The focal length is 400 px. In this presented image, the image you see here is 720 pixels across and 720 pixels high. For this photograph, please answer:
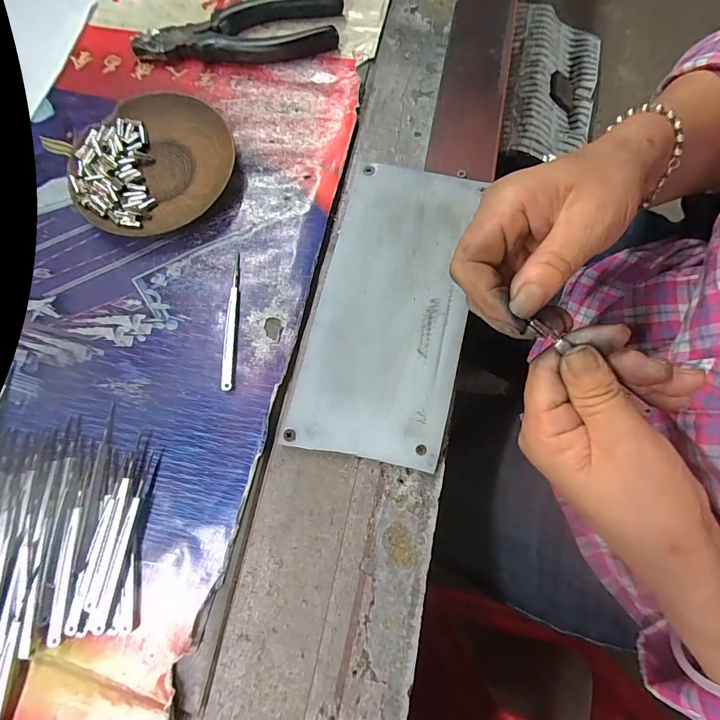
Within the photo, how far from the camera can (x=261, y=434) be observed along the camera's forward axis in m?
0.241

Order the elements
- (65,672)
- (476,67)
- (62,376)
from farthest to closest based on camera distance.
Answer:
(476,67) > (62,376) > (65,672)

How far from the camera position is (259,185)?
0.944 ft

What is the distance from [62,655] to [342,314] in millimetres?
246

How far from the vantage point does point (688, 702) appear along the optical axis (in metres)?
0.223

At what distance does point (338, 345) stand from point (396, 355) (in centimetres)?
3.7

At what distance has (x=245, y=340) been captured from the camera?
26.0cm

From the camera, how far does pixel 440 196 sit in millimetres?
274

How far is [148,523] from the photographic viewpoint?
0.765 feet

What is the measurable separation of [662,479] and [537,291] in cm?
9.8

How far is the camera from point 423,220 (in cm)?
27.0

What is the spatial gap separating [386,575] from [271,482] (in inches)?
3.31

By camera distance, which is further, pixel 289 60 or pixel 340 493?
pixel 289 60

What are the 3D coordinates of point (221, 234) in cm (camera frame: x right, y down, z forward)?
(-9.8, -8.8, 28.1)

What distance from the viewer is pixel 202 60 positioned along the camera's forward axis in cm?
31.6

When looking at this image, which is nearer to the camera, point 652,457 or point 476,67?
point 652,457

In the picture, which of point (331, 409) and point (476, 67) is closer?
point (331, 409)

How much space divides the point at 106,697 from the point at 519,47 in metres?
1.292

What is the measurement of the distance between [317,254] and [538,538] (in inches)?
10.92

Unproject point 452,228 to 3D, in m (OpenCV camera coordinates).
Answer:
(0.062, -0.089, 0.269)

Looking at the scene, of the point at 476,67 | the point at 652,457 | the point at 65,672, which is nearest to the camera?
the point at 652,457

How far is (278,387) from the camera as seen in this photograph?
247 millimetres

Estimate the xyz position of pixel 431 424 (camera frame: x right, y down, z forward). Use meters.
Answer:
(0.042, 0.038, 0.235)
